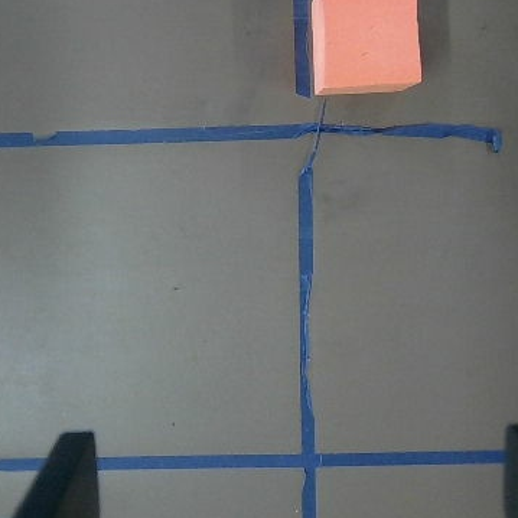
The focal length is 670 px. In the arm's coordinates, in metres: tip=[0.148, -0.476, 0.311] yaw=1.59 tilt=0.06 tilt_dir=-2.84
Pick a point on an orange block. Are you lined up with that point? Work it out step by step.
Orange block: at (364, 35)
Where the gripper would land: (276, 265)
Gap right in the image: about 0.055 m
Gap up in the image: about 0.146 m
Image right, in the arm's axes = (cos(yaw), sin(yaw)) = (cos(1.59), sin(1.59)) = (-0.019, 1.000)
Image up, in the arm's axes = (-sin(yaw), cos(yaw)) = (-1.000, -0.019)
Move = gap right * image right + gap up * image up = 0.055 * (-0.019, 1.000) + 0.146 * (-1.000, -0.019) = (-0.147, 0.052) m
New position = tip + move = (0.148, -0.476) + (-0.147, 0.052) = (0.001, -0.424) m
Length of the move = sqrt((-0.147)^2 + 0.052^2) = 0.156 m
Lined up (within 0.02 m)? 0.156 >= 0.02, so no
